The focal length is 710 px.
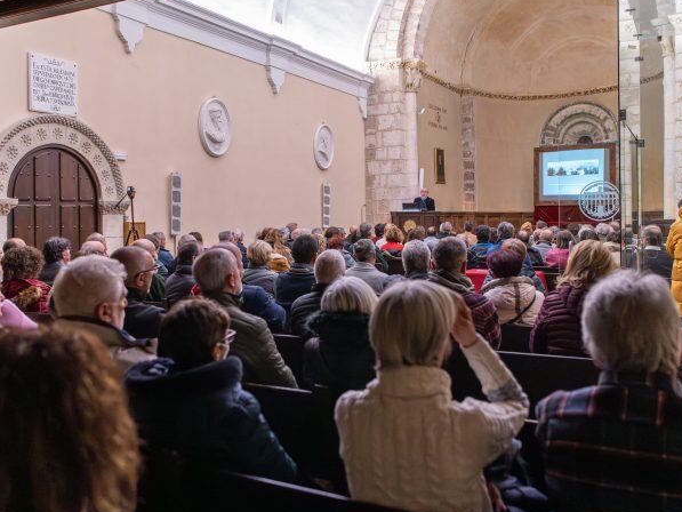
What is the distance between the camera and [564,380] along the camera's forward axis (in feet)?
10.0

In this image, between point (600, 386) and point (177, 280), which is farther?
point (177, 280)

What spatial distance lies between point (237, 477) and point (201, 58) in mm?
9412

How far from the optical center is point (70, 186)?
335 inches

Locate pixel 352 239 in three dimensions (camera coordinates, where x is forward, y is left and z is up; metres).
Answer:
(8.27, -0.13, 0.19)

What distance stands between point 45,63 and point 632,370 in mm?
7991

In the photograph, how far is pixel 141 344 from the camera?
2.62 metres

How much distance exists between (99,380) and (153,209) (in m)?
8.85

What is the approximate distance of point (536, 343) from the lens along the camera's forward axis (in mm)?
3546

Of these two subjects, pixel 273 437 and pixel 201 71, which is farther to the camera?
pixel 201 71

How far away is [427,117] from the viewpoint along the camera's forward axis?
15921mm

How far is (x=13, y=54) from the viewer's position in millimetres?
7722

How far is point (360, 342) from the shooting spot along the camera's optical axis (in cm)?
272

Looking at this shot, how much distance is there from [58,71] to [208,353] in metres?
7.20

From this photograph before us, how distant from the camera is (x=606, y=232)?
7.74 meters

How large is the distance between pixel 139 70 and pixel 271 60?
3.02 metres

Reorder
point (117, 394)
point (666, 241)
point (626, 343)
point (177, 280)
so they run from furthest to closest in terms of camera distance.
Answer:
point (666, 241) → point (177, 280) → point (626, 343) → point (117, 394)

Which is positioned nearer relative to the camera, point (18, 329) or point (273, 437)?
point (18, 329)

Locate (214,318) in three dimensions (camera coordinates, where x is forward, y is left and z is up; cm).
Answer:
(213, 38, -19)

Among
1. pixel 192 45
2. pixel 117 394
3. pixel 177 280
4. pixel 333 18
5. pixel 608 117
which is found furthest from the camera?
pixel 608 117

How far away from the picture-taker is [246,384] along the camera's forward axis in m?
2.77

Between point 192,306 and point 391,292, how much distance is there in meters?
0.66

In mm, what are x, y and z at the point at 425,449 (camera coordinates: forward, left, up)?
(1740, -205, -470)
